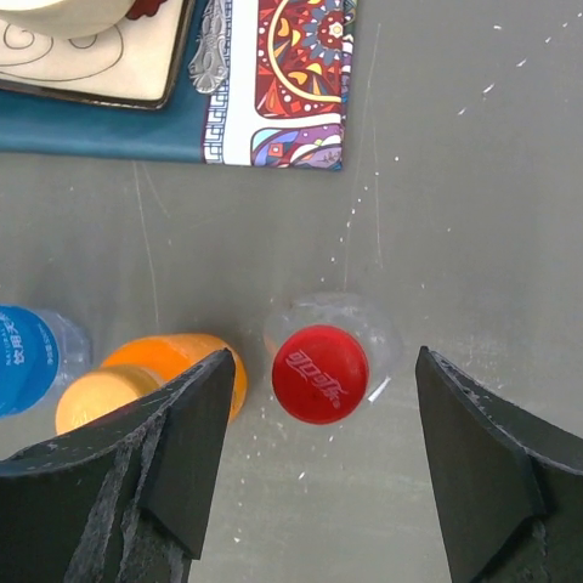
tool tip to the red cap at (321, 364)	0.8 centimeters.
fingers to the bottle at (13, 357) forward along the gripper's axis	4.4 centimeters.
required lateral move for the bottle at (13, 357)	Left.
